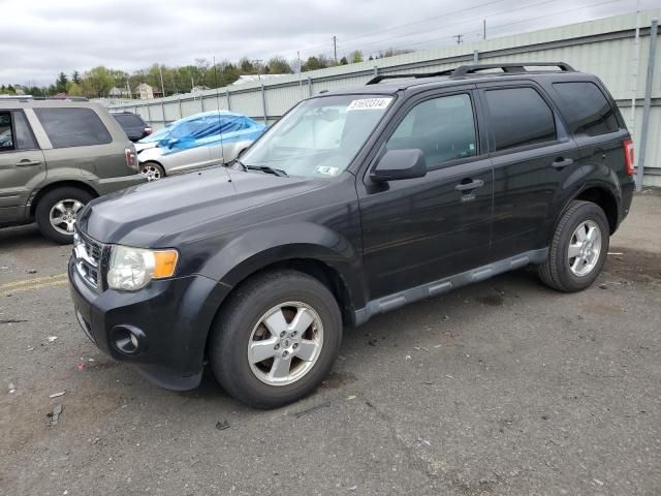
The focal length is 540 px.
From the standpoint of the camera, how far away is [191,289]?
2732mm

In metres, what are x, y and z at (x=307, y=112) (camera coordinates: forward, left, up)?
(4.22, 0.18, 1.07)

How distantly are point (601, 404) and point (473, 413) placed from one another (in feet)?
2.41

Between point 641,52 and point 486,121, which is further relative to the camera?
point 641,52

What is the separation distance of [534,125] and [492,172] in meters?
0.71

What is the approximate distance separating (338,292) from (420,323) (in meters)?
1.15

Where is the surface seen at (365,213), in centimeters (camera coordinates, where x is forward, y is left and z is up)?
(327, -21, 21)

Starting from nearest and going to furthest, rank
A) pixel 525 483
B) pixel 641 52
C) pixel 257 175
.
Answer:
pixel 525 483 < pixel 257 175 < pixel 641 52

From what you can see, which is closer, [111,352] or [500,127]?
[111,352]

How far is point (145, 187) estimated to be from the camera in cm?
381

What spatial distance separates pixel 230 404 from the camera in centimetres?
319

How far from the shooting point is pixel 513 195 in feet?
13.1

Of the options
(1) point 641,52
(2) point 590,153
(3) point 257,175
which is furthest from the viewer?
(1) point 641,52

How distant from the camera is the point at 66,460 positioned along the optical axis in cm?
274

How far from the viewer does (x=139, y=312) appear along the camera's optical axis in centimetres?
272

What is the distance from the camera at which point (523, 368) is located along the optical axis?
3.47m

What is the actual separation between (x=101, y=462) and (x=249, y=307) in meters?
1.07

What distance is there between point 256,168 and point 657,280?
3831mm

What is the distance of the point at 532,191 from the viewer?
4129mm

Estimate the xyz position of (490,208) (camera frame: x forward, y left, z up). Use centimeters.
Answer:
(387, -115, 29)

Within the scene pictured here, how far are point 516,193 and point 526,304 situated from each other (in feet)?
3.47

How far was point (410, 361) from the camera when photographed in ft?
11.9

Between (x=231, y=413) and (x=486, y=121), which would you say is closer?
(x=231, y=413)
